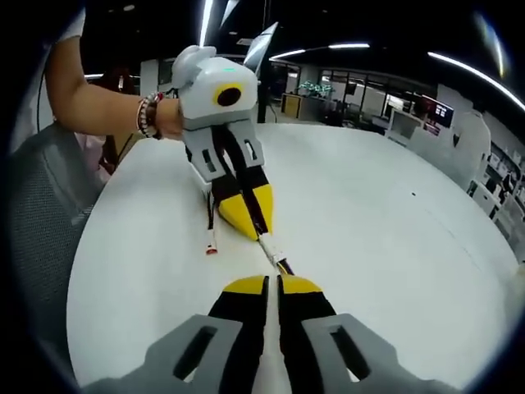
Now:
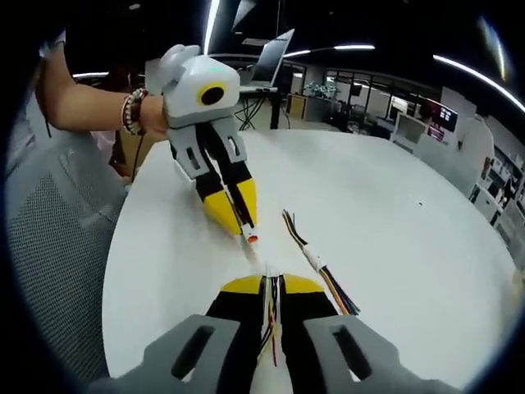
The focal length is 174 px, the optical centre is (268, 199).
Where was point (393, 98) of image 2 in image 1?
[388, 96]
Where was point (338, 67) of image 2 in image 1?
[333, 66]
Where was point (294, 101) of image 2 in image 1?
[288, 100]
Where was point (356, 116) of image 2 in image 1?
[351, 115]
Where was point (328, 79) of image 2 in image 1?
[323, 78]
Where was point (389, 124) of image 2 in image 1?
[384, 122]
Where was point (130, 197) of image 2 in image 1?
[106, 191]
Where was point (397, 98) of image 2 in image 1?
[393, 97]
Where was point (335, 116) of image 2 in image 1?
[330, 115]
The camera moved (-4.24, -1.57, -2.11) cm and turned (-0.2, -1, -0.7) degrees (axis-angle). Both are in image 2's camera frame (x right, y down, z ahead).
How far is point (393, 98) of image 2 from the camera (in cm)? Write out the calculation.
In image 1: (388, 96)
Lens distortion: too large to triangulate
Depth by eye ~ 331.7 cm
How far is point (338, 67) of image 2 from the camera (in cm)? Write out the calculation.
In image 1: (333, 66)
Lens distortion: too large to triangulate
Depth by eye ~ 414.6 cm
